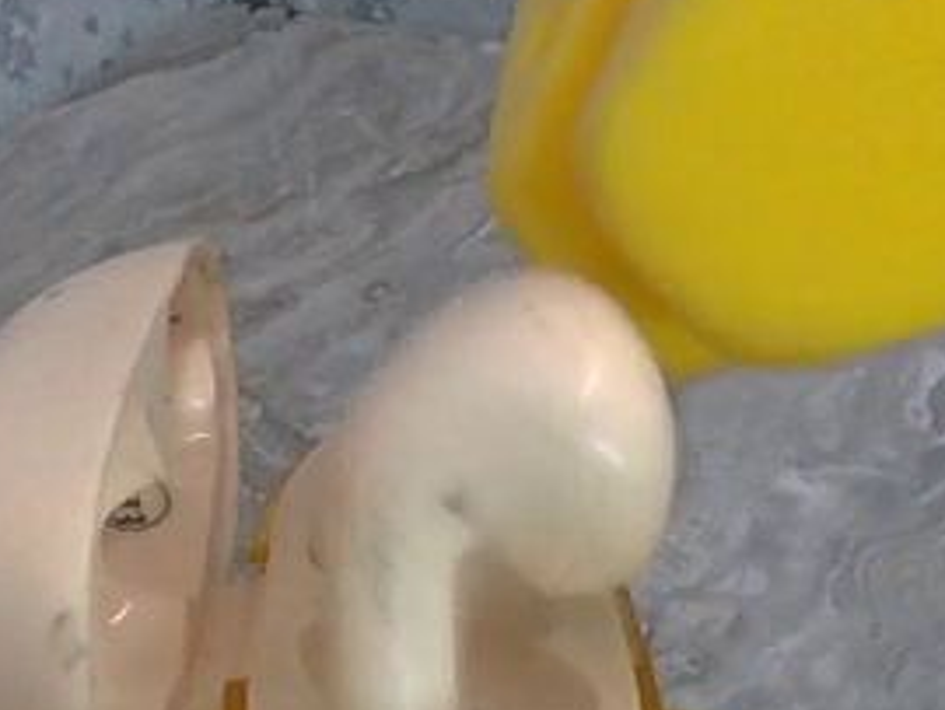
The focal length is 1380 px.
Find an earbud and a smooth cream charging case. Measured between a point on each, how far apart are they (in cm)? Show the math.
Earbud: at (502, 459), depth ≈ 6.0 cm
Smooth cream charging case: at (61, 634), depth ≈ 5.4 cm
Difference in the image plane ≈ 1.9 cm
Depth difference = 6.0 - 5.4 = 0.6 cm
Distance = sqrt(difference in the image plane^2 + depth difference^2) = sqrt(1.9^2 + 0.6^2) = 2.0 cm
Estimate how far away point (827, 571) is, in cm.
40.6
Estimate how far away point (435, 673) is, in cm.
6.1
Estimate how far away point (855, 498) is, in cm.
43.0
